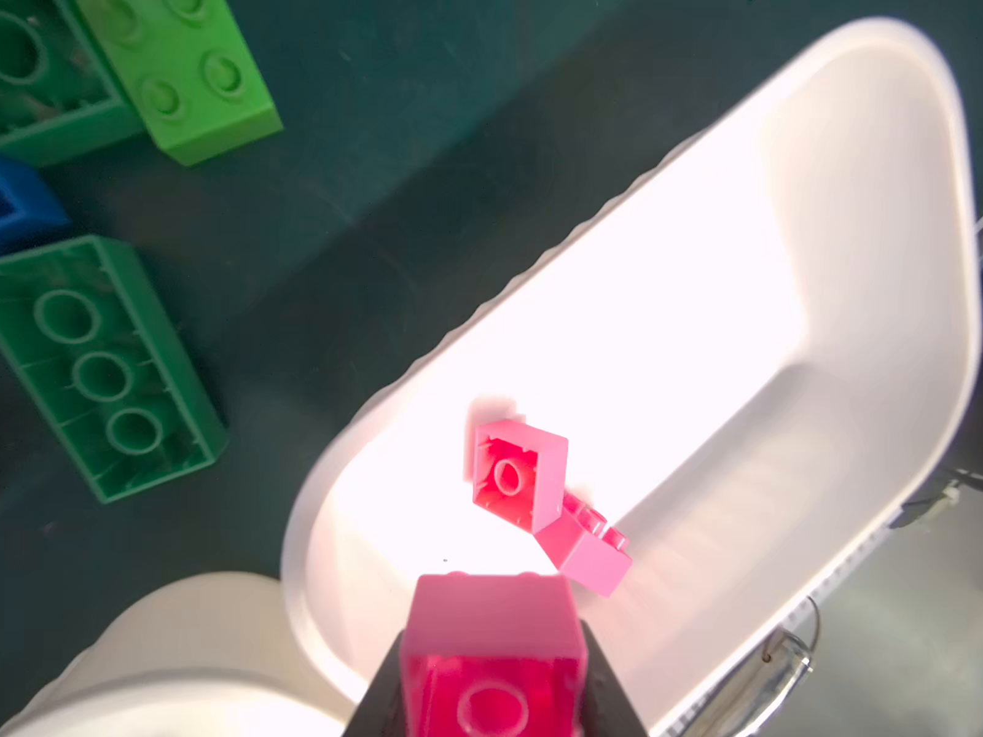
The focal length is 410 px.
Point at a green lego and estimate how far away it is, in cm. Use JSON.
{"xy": [67, 308], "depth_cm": 11.1}
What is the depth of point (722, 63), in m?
0.170
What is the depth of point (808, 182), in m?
0.163
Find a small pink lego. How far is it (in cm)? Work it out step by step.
Position in the image: (493, 643)
Edges: (400, 655), (587, 655)
Apparent size = 587 - 400 = 187 px
Actual size ≈ 3.2 cm
Depth = focal length × actual size / apparent size = 410 × 3.2 / 187 = 7.0 cm
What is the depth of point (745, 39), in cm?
17.0
